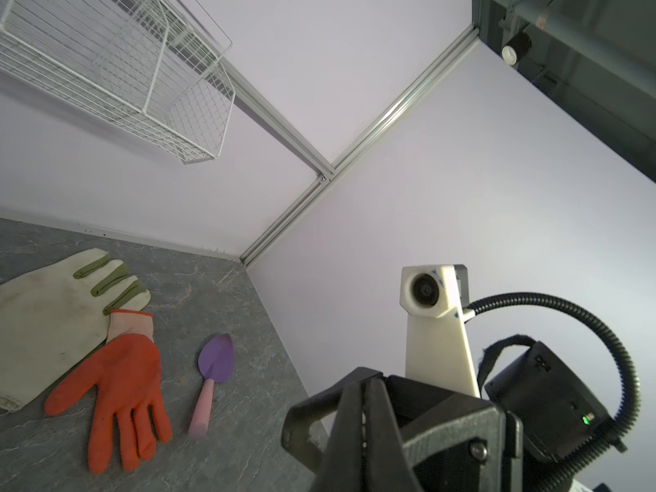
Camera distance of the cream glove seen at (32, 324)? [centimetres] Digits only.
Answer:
40.6
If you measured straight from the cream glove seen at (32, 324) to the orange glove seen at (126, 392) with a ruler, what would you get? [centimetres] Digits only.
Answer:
14.1
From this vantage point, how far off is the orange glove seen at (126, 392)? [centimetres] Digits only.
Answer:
41.9
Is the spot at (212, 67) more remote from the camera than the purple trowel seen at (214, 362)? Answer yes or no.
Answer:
No.
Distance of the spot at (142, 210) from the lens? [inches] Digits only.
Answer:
25.1
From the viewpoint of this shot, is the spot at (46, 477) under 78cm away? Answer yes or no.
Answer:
Yes.
